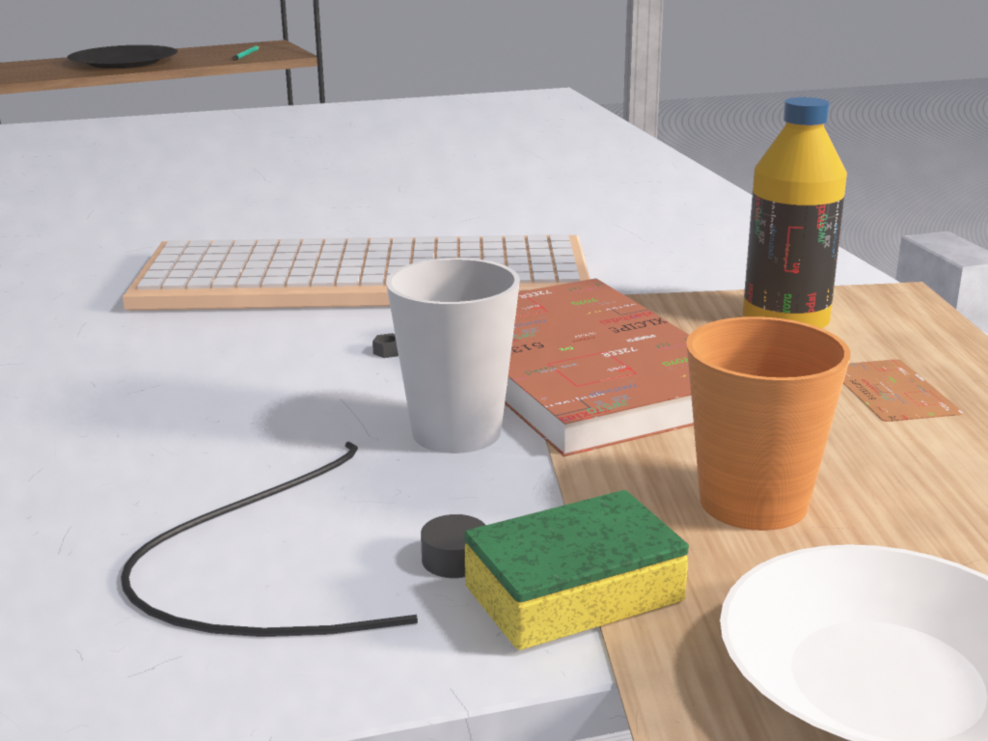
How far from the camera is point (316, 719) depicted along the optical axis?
20.08 inches

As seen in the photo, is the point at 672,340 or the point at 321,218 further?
the point at 321,218

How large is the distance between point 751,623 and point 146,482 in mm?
352

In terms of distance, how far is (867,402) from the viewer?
0.774 m

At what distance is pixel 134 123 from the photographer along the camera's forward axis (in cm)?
152.2

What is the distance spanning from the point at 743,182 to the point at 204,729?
3.897 m

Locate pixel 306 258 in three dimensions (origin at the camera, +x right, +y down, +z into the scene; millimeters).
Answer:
(-152, -91, 990)

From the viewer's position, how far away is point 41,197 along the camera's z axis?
4.024ft

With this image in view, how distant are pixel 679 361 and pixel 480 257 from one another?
0.854 feet

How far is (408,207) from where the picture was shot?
46.54 inches

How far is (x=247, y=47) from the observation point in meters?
2.460

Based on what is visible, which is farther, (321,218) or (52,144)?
(52,144)

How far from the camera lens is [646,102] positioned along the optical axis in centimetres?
357.5

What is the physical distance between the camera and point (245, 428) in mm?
755

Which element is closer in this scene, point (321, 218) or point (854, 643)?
point (854, 643)

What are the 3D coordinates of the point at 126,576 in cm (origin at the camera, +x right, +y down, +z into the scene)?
(-18.1, 10.1, 60.1)

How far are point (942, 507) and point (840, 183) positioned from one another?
0.278 m
